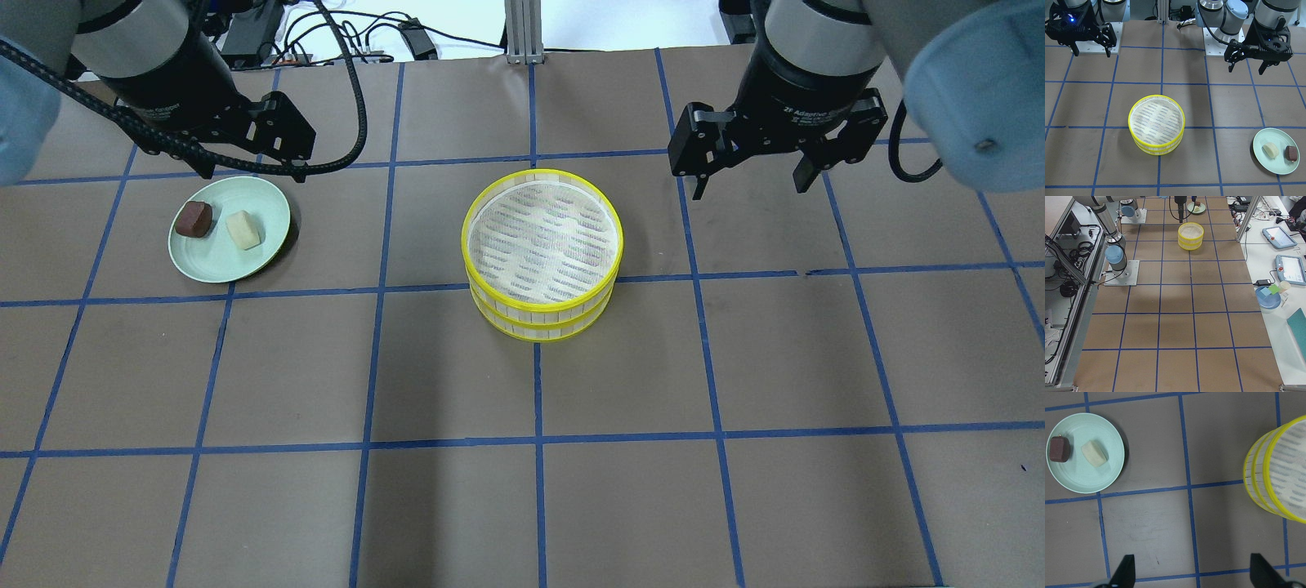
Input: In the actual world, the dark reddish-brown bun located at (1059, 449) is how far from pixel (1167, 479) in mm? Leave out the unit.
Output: 270
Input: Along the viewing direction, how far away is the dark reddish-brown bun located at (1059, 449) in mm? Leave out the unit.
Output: 452
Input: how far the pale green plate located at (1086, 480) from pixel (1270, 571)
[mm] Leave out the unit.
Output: 488
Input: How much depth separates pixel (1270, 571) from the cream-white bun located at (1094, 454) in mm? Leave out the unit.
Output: 337
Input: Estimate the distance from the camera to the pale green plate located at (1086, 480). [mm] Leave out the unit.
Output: 495
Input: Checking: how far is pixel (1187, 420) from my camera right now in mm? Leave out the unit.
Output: 482
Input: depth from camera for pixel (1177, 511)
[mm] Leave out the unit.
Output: 498
